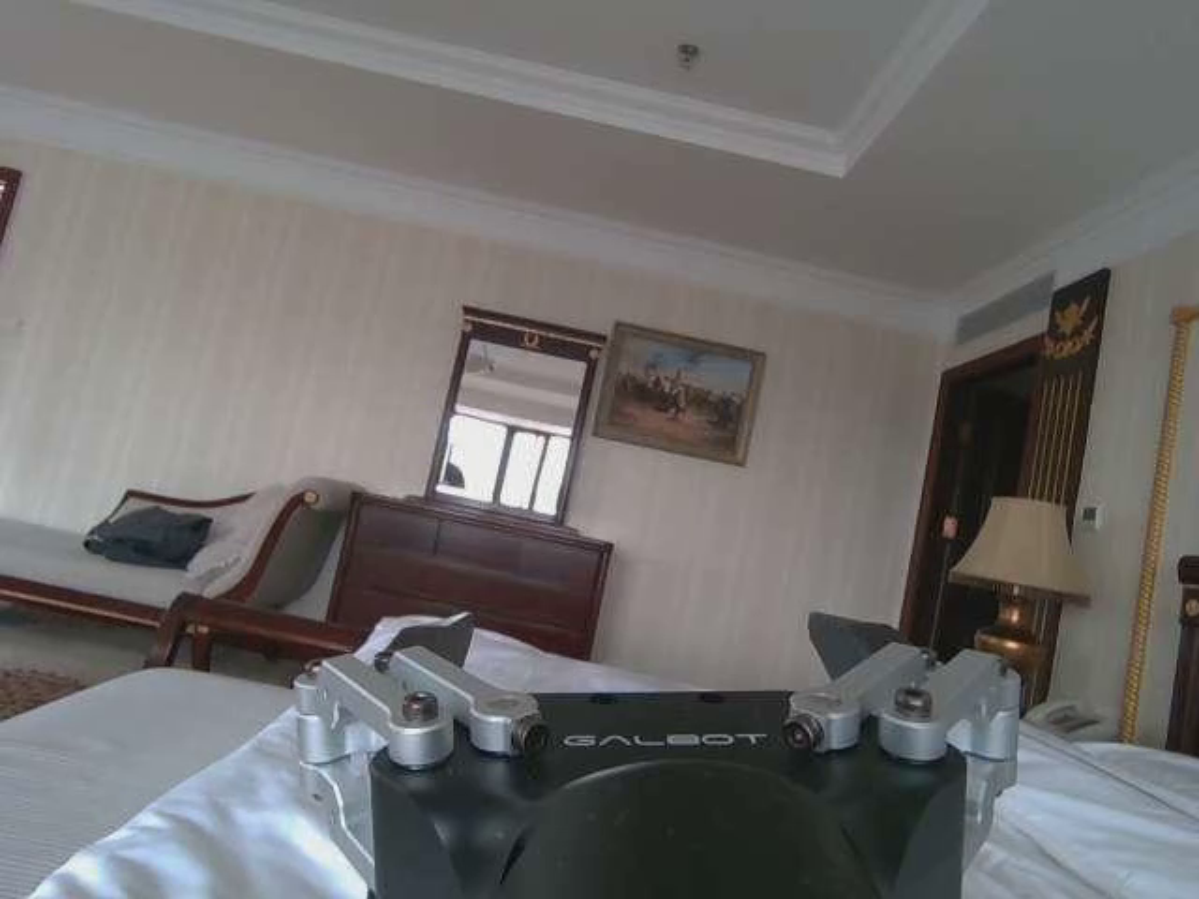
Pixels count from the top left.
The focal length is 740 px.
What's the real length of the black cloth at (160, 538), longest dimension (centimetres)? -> 42.6 cm
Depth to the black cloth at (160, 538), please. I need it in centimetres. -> 301.8 cm
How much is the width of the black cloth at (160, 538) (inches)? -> 9.8 in
